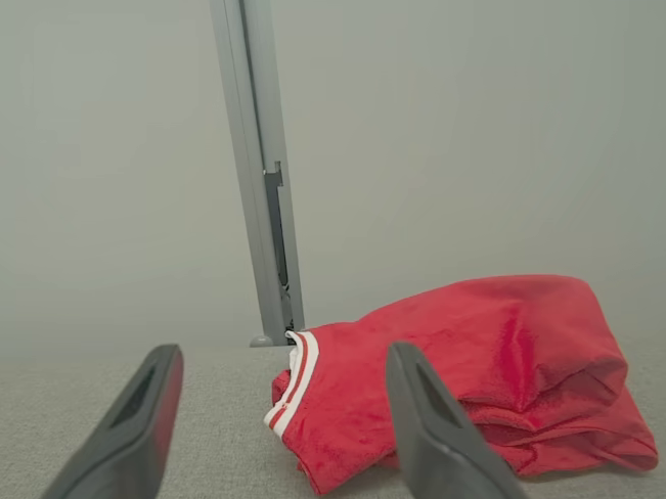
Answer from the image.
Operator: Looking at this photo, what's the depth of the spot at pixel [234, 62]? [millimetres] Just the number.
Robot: 638
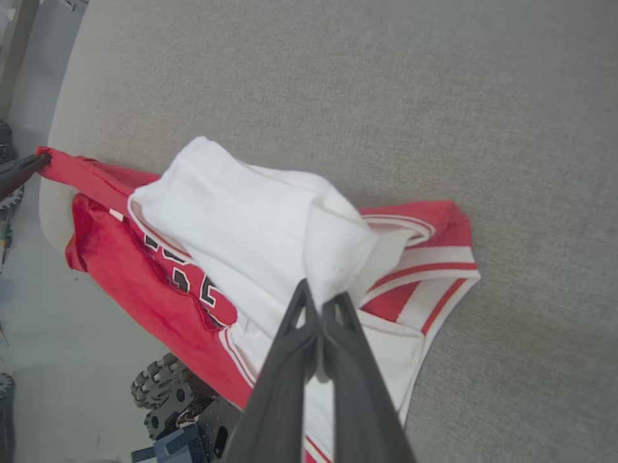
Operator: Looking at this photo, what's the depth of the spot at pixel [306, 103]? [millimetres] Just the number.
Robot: 206
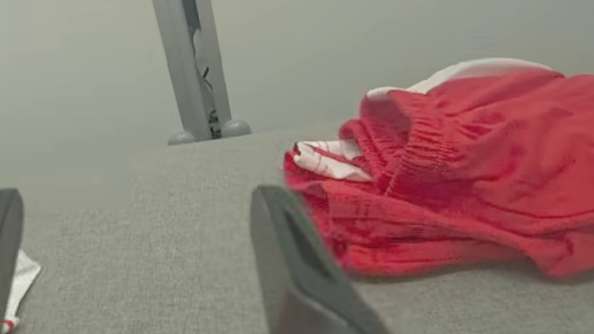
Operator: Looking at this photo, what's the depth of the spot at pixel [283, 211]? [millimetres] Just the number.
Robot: 101
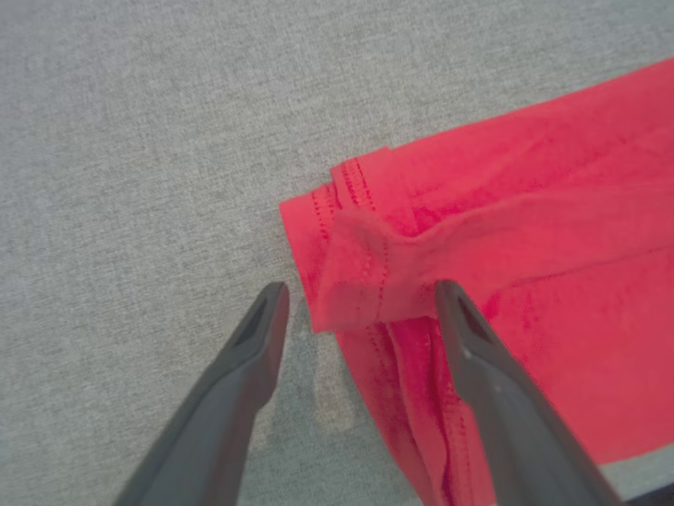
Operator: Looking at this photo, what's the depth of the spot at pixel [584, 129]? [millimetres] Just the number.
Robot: 124
